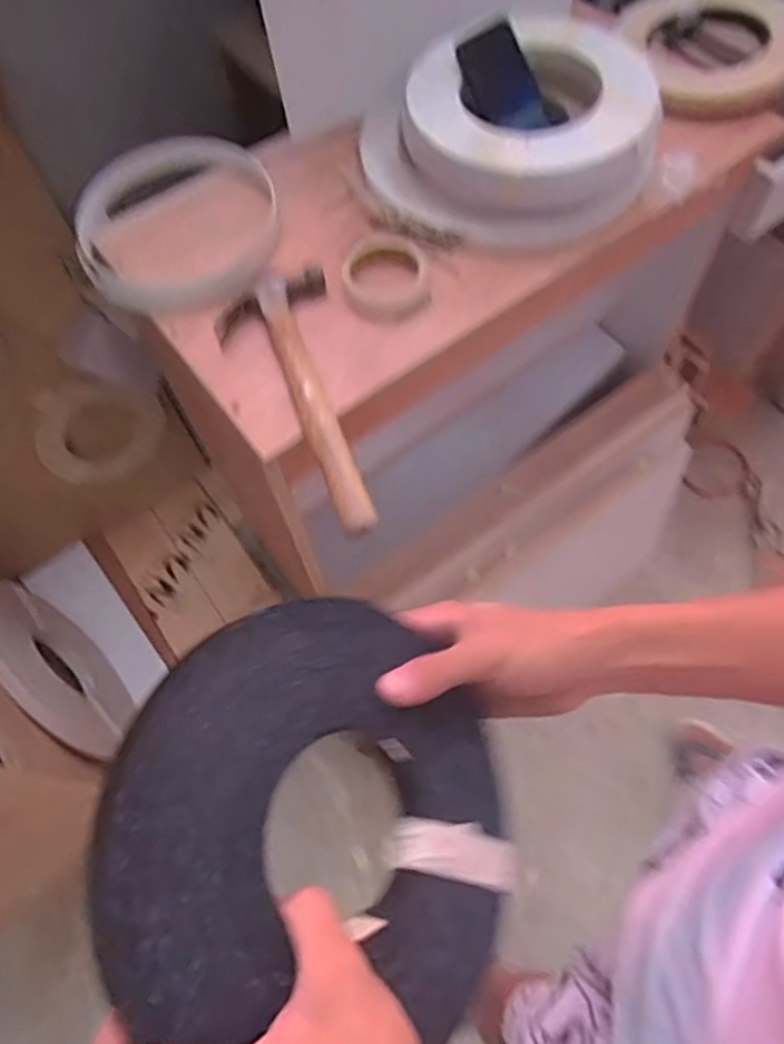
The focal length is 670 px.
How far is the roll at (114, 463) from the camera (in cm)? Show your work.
Edges: (34, 431), (165, 431)
Real size across the line of sight ~ 26.7 cm
Size in pixels = 165 - 34 = 131 px
Distance = focal length * real size / size in pixels = 670 * 26.7 / 131 = 136.6 cm
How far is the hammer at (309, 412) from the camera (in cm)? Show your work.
Edges: (302, 271), (359, 534)
Real size across the line of sight ~ 26.8 cm
Size in pixels = sqrt((359 - 302)**2 + (534 - 271)**2) = 269 px
Distance = focal length * real size / size in pixels = 670 * 26.8 / 269 = 66.8 cm
